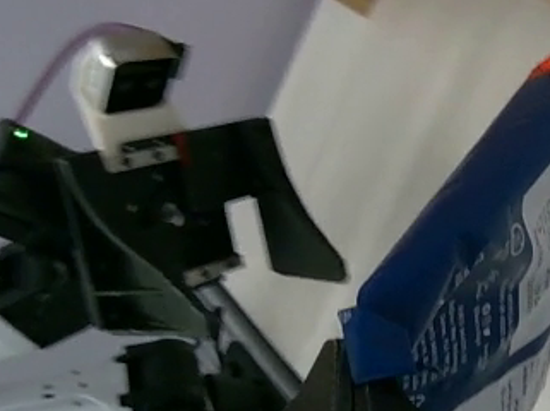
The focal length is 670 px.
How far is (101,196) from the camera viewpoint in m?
0.37

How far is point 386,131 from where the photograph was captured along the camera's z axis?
662mm

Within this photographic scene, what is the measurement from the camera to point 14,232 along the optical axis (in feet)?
1.51

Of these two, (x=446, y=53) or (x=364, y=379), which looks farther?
(x=446, y=53)

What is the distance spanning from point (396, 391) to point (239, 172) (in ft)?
1.11

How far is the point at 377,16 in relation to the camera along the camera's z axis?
0.73 m

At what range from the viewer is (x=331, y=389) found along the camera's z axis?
10.6 cm

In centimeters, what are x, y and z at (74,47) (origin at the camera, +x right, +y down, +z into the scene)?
(-22.2, -17.6, 80.3)

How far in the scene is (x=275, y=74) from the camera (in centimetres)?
91.0

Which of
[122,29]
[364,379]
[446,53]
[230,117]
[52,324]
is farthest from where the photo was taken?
[230,117]

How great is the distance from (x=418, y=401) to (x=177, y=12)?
2.606 feet

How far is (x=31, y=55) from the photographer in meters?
0.79

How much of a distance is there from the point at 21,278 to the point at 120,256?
148 millimetres

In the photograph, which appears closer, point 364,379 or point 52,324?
point 364,379

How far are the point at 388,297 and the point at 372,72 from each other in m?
0.61

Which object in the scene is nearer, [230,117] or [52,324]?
[52,324]

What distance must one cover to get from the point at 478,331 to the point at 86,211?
10.39 inches

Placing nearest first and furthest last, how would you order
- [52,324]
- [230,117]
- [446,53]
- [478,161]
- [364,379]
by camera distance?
[364,379] < [478,161] < [52,324] < [446,53] < [230,117]

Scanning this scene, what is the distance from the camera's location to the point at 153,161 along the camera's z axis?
0.41 meters

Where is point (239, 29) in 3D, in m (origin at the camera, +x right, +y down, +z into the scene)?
(-0.042, -0.219, 0.873)

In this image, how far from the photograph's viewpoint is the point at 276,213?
426 millimetres

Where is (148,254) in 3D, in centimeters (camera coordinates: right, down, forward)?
(-6.5, 2.6, 36.2)

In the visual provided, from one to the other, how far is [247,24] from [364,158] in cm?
29.1
